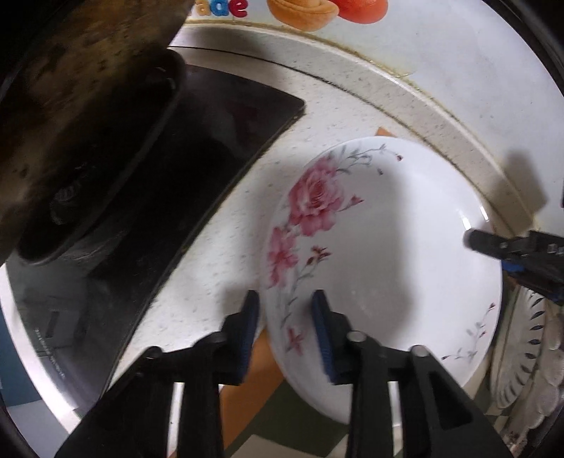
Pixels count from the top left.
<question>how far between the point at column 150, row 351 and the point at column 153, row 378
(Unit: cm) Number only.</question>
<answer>1.4</answer>
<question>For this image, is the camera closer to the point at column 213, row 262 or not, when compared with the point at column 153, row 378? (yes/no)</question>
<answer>no</answer>
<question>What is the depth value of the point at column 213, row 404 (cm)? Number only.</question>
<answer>4.6</answer>
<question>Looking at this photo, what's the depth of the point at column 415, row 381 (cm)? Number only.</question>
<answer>5.3</answer>
